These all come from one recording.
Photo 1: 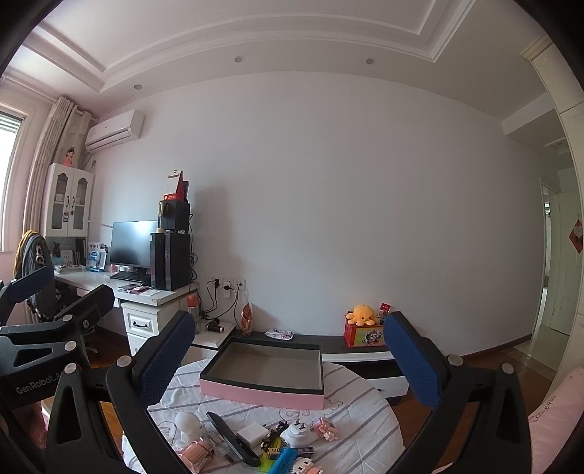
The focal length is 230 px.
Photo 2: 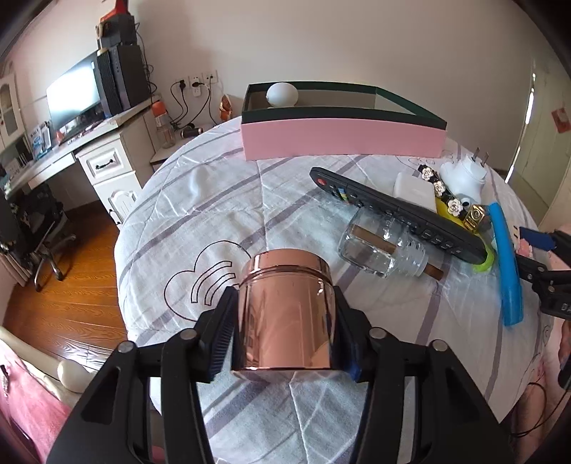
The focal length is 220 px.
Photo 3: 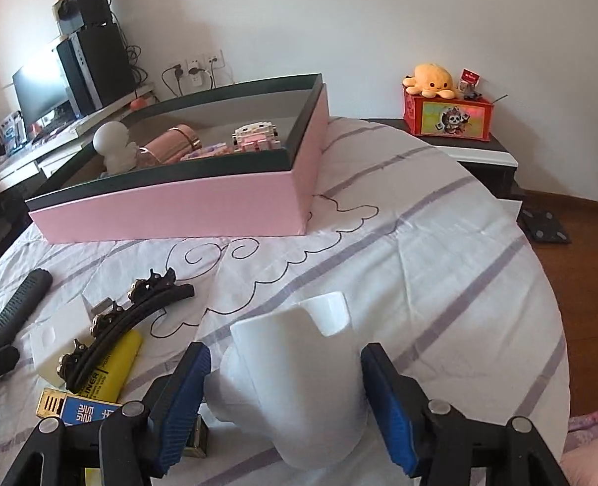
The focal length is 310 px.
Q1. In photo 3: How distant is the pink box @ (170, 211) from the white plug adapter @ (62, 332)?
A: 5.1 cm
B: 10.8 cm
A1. B

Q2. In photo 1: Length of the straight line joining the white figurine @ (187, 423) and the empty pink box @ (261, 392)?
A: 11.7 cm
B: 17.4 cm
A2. B

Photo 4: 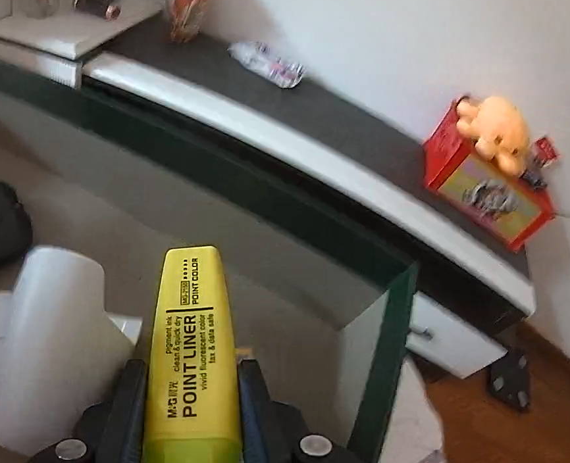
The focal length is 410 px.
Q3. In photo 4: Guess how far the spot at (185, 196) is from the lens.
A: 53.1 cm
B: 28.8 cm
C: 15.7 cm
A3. C

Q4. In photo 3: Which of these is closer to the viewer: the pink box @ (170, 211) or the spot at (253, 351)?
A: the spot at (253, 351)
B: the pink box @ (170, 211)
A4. A

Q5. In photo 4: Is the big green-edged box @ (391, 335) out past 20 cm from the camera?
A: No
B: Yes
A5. A

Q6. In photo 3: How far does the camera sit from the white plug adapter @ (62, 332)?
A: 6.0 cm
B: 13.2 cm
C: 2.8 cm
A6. B

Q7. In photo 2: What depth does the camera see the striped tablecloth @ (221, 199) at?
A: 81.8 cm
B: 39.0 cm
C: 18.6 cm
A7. C

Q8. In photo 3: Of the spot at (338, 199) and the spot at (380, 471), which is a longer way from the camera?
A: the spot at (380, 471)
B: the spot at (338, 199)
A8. B

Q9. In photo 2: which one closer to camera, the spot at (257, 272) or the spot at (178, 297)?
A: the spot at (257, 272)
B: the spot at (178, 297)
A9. A

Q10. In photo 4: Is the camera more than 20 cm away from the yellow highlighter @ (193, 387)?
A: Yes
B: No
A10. B

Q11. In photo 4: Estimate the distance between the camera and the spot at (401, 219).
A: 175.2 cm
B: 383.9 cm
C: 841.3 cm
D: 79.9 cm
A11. D

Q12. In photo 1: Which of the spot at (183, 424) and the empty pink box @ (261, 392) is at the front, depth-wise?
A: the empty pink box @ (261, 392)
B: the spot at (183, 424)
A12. B

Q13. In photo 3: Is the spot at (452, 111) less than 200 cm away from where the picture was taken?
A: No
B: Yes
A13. B

